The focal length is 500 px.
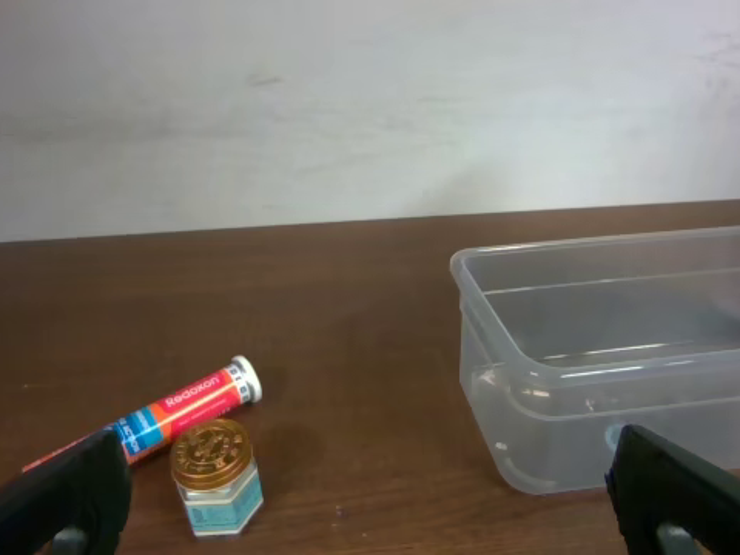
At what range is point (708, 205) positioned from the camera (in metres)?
0.649

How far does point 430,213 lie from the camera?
636 mm

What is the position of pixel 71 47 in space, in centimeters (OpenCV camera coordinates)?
(-30.1, -23.3, 50.4)

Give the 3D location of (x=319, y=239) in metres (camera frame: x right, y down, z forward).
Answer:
(-0.058, -0.044, 0.581)

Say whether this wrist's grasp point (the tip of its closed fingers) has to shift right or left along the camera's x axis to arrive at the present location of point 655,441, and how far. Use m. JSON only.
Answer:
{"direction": "right", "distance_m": 0.048}

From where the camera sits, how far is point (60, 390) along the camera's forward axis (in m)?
0.367

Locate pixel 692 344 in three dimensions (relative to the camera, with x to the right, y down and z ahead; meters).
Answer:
(0.255, 0.053, 0.389)

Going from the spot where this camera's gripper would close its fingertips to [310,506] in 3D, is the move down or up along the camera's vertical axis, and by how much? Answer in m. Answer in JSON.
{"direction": "down", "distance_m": 0.094}

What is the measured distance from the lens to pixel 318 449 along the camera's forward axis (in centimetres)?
31.5

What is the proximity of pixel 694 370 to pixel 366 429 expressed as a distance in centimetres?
19.1

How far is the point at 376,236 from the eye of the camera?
586 millimetres

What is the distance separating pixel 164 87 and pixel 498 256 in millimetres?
411

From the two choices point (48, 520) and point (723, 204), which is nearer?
point (48, 520)

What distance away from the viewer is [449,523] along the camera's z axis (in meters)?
0.268

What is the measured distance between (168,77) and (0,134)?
0.637 ft

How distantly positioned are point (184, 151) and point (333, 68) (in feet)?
0.630

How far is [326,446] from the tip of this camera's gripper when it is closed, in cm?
23.6

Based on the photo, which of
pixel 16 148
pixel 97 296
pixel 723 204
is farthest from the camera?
pixel 723 204

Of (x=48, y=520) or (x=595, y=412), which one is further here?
(x=595, y=412)

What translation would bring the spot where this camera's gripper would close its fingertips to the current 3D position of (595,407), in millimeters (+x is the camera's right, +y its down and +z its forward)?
(107, 28, 139)

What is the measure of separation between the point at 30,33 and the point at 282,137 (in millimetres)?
263

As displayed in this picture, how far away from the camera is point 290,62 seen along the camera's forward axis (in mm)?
534

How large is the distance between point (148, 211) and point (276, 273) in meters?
0.201

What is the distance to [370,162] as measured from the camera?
0.596m

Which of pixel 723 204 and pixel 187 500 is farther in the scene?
pixel 723 204

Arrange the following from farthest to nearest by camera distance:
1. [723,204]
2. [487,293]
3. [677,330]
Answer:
[723,204] > [677,330] > [487,293]

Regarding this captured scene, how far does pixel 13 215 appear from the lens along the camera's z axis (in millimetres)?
581
